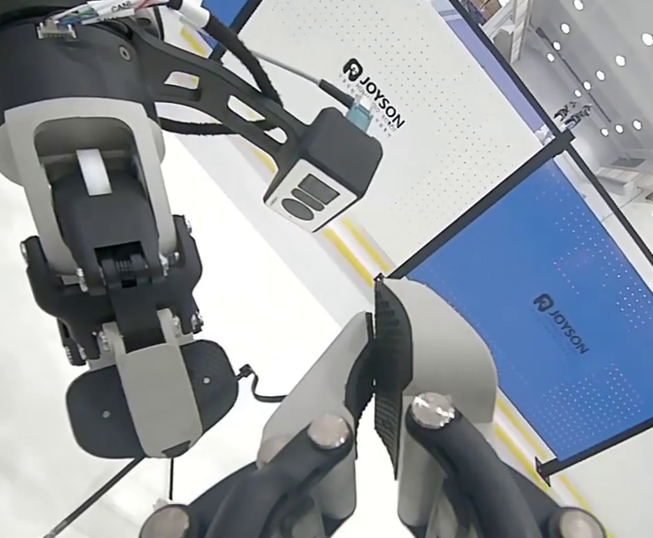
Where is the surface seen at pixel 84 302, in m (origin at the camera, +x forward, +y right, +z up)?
(0.154, -0.079, -0.011)

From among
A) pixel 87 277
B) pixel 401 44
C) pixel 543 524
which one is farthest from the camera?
pixel 401 44

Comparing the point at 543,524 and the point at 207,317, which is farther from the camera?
the point at 207,317

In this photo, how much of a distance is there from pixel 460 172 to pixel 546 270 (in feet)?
1.524

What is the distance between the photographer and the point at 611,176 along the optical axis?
15.663ft

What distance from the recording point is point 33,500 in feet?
0.878

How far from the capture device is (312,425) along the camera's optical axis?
8.2 centimetres

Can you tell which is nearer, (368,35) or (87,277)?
(87,277)

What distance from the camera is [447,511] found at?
0.241 feet

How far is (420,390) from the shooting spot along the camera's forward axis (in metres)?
0.092

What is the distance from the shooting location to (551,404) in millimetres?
1609

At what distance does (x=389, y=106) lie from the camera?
4.763 feet

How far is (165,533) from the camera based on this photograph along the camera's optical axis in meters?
0.071

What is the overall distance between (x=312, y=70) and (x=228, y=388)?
1486 millimetres

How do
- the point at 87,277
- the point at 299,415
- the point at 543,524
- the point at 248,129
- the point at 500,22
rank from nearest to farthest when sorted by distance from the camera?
1. the point at 543,524
2. the point at 299,415
3. the point at 87,277
4. the point at 248,129
5. the point at 500,22

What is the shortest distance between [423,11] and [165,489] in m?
1.470

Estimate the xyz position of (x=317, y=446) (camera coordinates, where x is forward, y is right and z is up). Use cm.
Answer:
(7.8, -0.2, -3.2)

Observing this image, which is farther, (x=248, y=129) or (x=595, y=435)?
(x=595, y=435)

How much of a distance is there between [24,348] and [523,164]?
141.2 cm

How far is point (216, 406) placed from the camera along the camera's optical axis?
0.596 feet

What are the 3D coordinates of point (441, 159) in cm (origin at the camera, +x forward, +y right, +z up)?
(145.0, 38.0, 36.9)

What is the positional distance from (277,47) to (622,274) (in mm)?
1421

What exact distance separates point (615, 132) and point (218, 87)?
6058 millimetres
